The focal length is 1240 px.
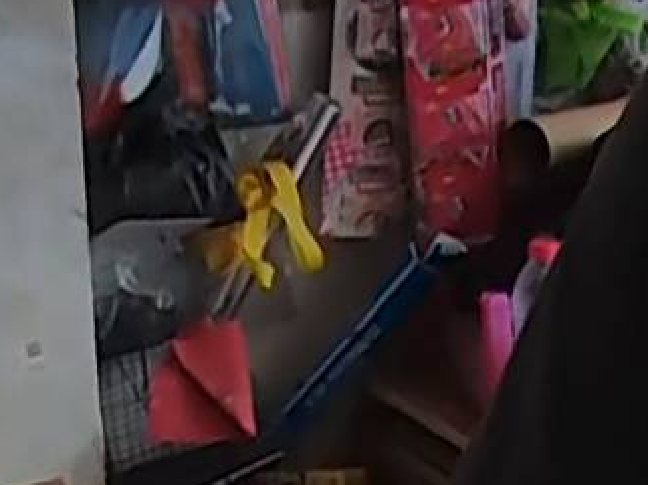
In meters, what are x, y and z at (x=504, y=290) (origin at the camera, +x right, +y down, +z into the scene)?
(0.192, 0.051, 1.313)

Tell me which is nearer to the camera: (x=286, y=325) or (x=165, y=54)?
(x=165, y=54)

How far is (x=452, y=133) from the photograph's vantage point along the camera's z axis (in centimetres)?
148.6

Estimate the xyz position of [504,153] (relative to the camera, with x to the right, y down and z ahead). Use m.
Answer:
(0.219, -0.108, 1.493)

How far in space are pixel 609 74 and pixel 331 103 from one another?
0.40 metres

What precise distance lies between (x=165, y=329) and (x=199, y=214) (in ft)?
0.72

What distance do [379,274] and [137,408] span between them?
353 millimetres

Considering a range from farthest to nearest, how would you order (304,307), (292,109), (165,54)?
(304,307)
(292,109)
(165,54)

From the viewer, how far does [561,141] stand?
4.690 feet

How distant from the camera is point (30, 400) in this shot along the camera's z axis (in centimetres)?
133.8

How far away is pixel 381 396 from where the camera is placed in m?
1.52

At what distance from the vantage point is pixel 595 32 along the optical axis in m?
1.60

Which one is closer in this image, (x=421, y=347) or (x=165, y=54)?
(x=165, y=54)

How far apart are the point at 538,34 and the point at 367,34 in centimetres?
25.5

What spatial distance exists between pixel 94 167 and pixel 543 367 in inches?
39.42

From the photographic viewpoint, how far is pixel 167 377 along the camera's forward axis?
140.1cm

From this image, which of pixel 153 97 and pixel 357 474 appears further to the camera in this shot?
pixel 357 474

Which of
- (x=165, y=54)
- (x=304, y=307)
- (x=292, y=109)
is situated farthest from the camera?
(x=304, y=307)

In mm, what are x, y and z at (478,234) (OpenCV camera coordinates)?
(188, -9, 1496)

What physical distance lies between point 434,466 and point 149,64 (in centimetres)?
61.0

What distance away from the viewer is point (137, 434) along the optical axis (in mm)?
1516

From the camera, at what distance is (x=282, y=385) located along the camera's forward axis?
5.510 feet

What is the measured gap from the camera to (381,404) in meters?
1.52
